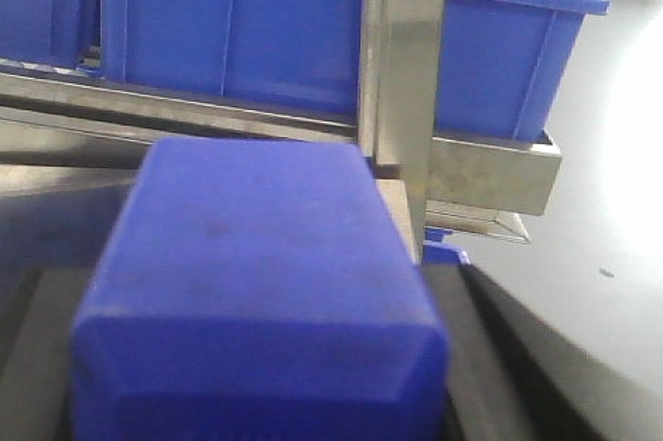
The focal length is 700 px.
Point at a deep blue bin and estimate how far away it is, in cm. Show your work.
Location: (257, 341)
Endpoints: (78, 312), (434, 312)
Size in the image = 434 - 78 = 356 px
Actual size ≈ 3.9 cm
Distance from the camera = focal length × actual size / size in the image = 700 × 3.9 / 356 = 7.7 cm
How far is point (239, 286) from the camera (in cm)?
8.2
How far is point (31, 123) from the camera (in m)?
0.652
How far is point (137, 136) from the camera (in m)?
0.656
